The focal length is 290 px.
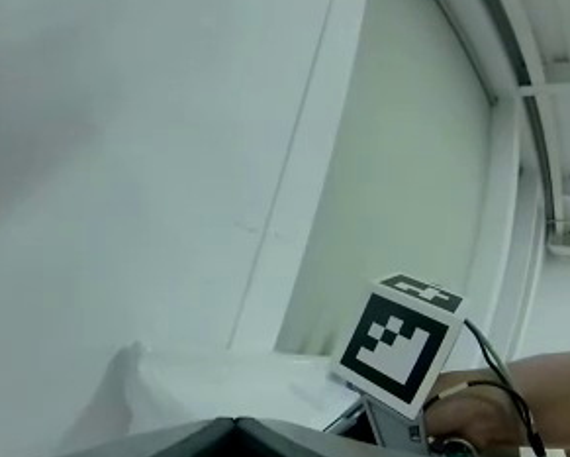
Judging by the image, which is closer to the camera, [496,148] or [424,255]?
[424,255]

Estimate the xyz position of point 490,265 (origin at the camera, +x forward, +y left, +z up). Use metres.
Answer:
(1.635, -1.233, -0.185)

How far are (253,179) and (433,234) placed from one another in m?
1.041

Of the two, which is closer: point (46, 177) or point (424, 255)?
point (46, 177)

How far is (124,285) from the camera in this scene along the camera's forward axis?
328 millimetres

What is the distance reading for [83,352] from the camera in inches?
11.45

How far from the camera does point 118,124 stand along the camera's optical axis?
0.322m

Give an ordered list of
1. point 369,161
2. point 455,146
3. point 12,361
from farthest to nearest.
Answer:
point 455,146 → point 369,161 → point 12,361

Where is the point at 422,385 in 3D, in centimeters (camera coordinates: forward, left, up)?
(15.1, -8.1, -8.6)

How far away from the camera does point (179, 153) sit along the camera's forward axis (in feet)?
1.230

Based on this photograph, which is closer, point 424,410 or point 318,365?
point 424,410

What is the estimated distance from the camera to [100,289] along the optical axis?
0.309 m

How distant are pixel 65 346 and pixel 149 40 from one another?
412 mm

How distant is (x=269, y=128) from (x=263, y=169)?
69 mm

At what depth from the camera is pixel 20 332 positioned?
0.243 meters

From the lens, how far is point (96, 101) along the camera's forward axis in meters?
0.303

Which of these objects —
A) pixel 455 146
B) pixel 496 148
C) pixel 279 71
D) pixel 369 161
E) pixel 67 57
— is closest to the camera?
pixel 67 57

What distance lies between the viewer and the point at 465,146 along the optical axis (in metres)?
1.462

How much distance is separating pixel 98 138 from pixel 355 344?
34.7 centimetres

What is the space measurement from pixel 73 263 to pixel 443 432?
1.268ft

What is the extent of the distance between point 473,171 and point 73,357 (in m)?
1.877

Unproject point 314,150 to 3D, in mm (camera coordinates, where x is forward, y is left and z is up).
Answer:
(531, -53, 139)

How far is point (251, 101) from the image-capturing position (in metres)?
0.447
